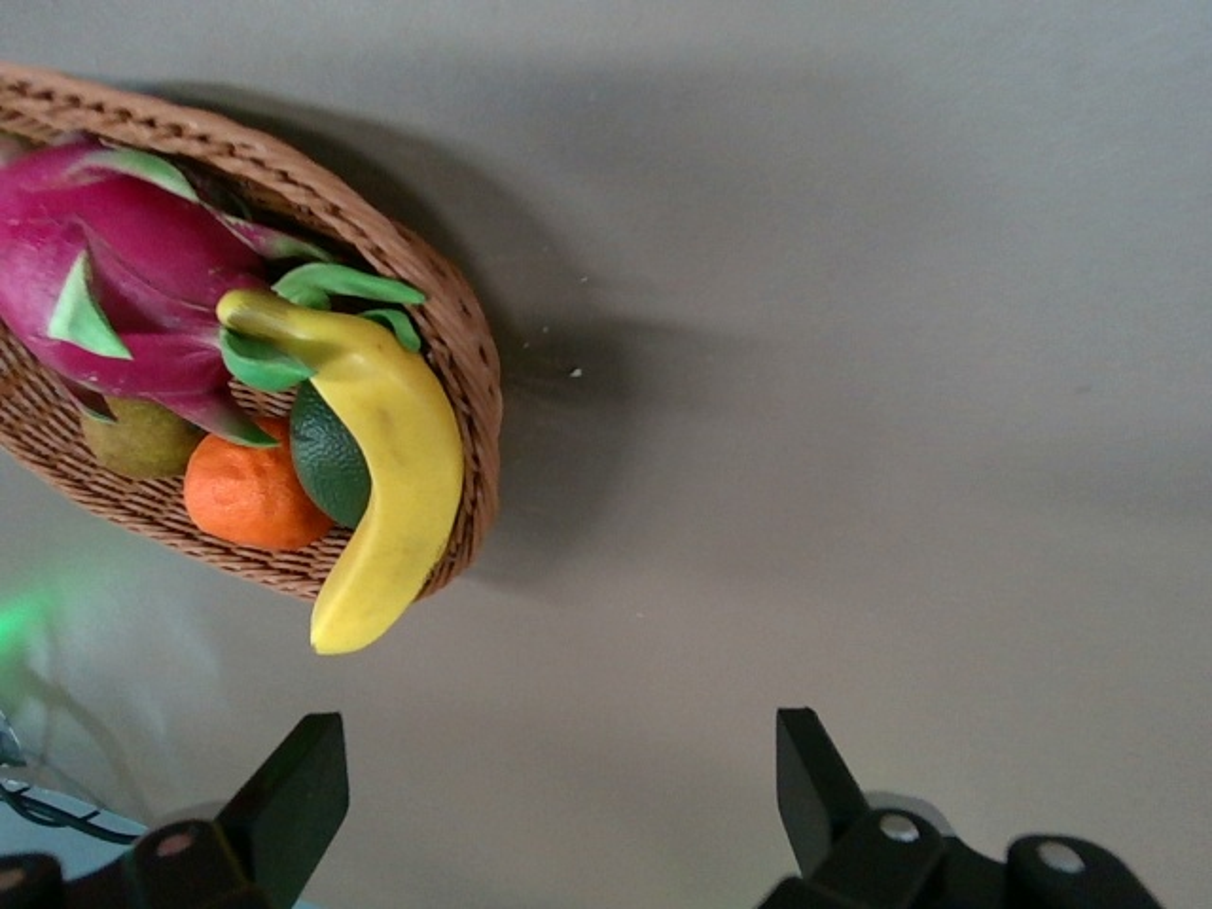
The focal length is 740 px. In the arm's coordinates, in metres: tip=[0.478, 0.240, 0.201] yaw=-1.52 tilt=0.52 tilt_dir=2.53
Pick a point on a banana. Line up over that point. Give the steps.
Banana: at (381, 387)
Where the gripper would land: (728, 378)
Error right in the image ≈ -0.107 m
Error up in the image ≈ 0.026 m
Image right, in the arm's axes = (cos(yaw), sin(yaw)) = (cos(-1.52), sin(-1.52)) = (0.051, -0.999)
Image up, in the arm's axes = (-sin(yaw), cos(yaw)) = (0.999, 0.051)
Move = error right · image right + error up · image up = -0.107 · (0.051, -0.999) + 0.026 · (0.999, 0.051) = (0.021, 0.108) m
New position = tip + move = (0.478, 0.240) + (0.021, 0.108) = (0.499, 0.348) m
Distance to move = √(0.021² + 0.108²) = 0.110 m
Already lined up (within 0.02 m)? 0.110 ≥ 0.02, so no
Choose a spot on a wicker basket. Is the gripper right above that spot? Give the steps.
Wicker basket: at (44, 105)
Where the gripper would land: (728, 378)
Error right in the image ≈ -0.264 m
Error up in the image ≈ 0.114 m
Image right, in the arm's axes = (cos(yaw), sin(yaw)) = (cos(-1.52), sin(-1.52)) = (0.051, -0.999)
Image up, in the arm's axes = (-sin(yaw), cos(yaw)) = (0.999, 0.051)
Move = error right · image right + error up · image up = -0.264 · (0.051, -0.999) + 0.114 · (0.999, 0.051) = (0.100, 0.270) m
New position = tip + move = (0.478, 0.240) + (0.100, 0.270) = (0.578, 0.510) m
Distance to move = √(0.100² + 0.270²) = 0.288 m
Lined up (within 0.02 m)? 0.288 ≥ 0.02, so no
